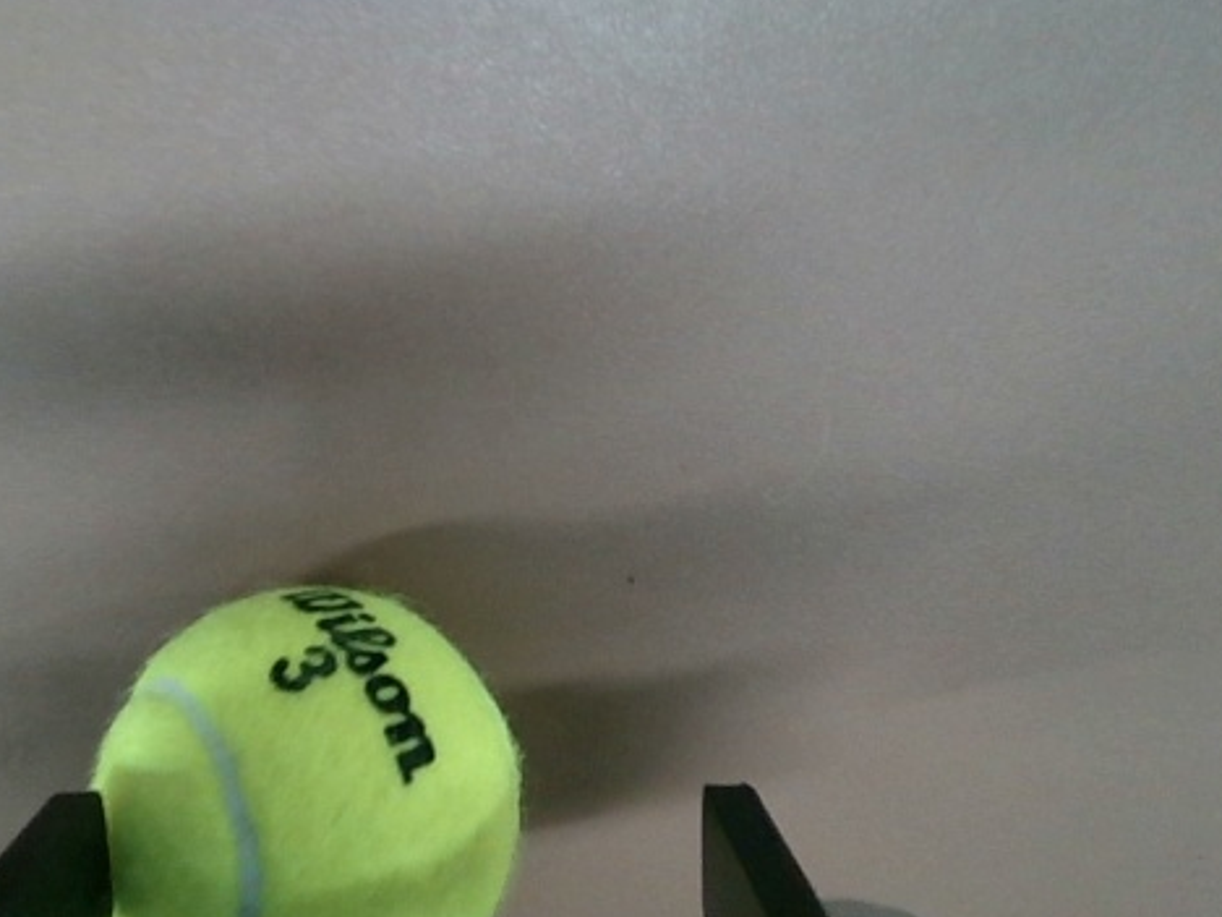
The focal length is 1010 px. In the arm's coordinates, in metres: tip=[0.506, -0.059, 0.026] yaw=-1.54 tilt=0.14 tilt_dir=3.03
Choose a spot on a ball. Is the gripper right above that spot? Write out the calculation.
Ball: at (312, 808)
Spot straight below the gripper: (406, 813)
Offset right in the image ~ -0.010 m
Offset up in the image ~ 0.019 m
Image right, in the arm's axes = (cos(yaw), sin(yaw)) = (cos(-1.54), sin(-1.54)) = (0.031, -1.000)
Image up, in the arm's axes = (-sin(yaw), cos(yaw)) = (1.000, 0.031)
Move = offset right * image right + offset up * image up = -0.010 * (0.031, -1.000) + 0.019 * (1.000, 0.031) = (0.019, 0.011) m
New position = tip + move = (0.506, -0.059) + (0.019, 0.011) = (0.525, -0.048) m
Length of the move = sqrt(0.019**2 + 0.011**2) = 0.022 m
Lined up (within 0.02 m)? 0.022 >= 0.02, so no
